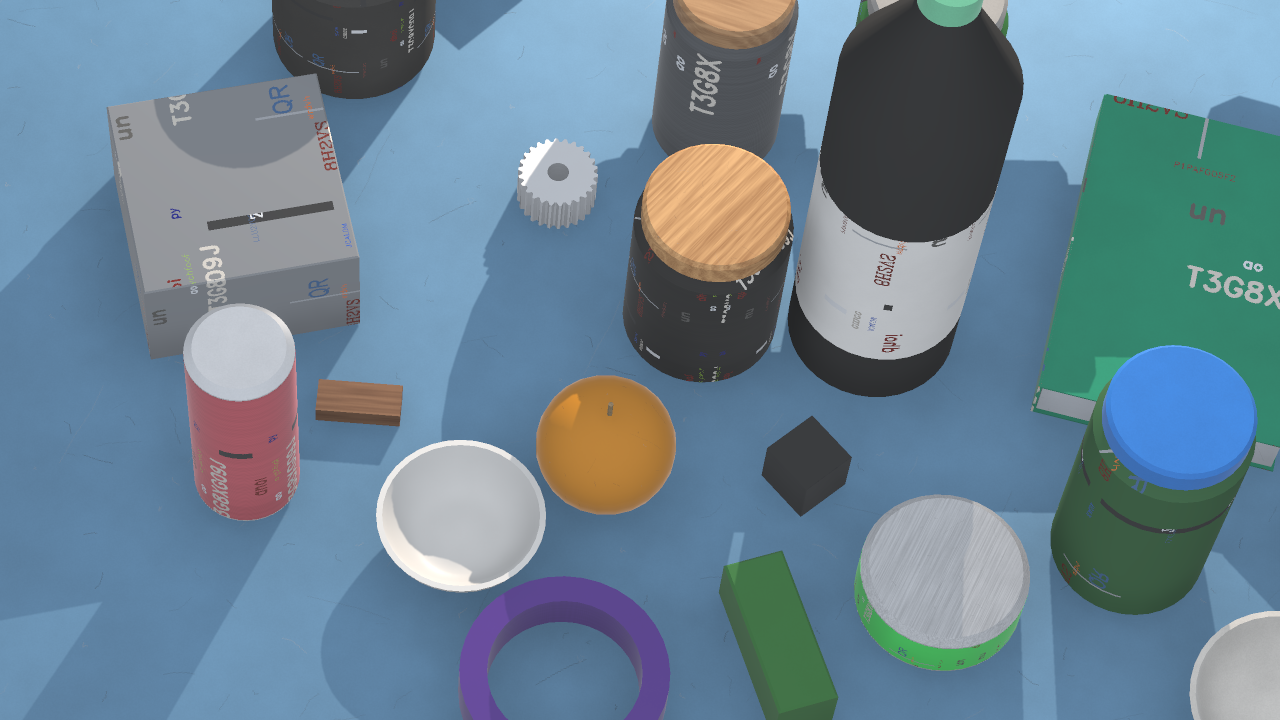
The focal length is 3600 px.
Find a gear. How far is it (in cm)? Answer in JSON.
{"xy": [557, 183], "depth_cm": 189.6}
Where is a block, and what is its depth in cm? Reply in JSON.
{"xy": [806, 466], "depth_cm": 181.4}
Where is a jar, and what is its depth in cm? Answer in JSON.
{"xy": [1154, 479], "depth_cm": 169.8}
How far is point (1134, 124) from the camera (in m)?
1.934
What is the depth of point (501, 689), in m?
1.777
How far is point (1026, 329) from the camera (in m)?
1.898
